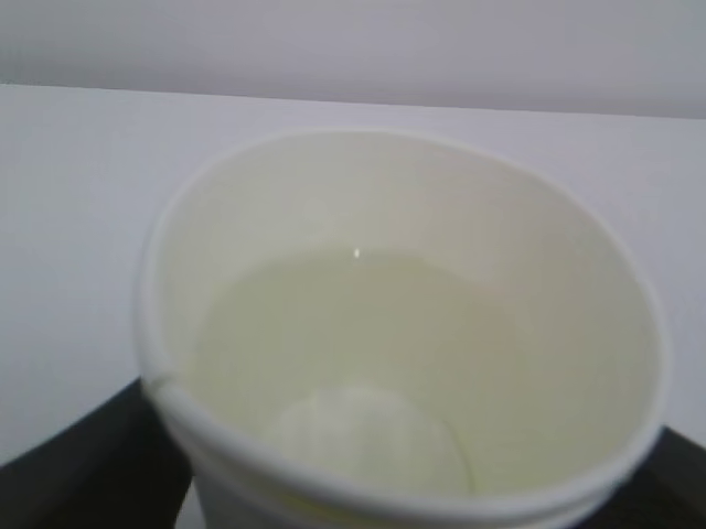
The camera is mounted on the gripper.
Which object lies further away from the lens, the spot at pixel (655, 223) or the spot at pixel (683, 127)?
Farther: the spot at pixel (683, 127)
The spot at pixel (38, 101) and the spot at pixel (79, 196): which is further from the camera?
The spot at pixel (38, 101), I'd say.
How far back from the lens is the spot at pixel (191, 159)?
Somewhere near 25.9 centimeters.
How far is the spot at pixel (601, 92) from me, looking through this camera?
The spot at pixel (601, 92) sits about 38.1 centimeters away.
